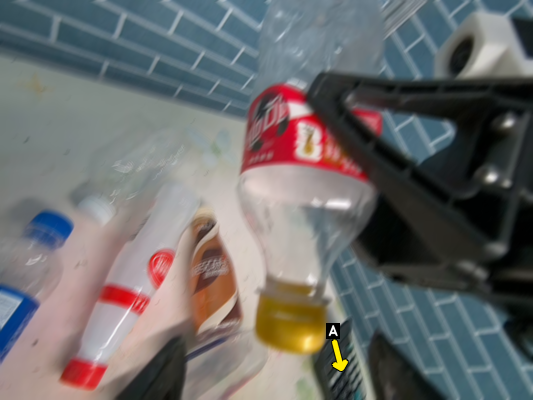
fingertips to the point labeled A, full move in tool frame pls To get to the point labeled A: 4.9 inches right, 14.3 inches down and 8.2 inches forward.
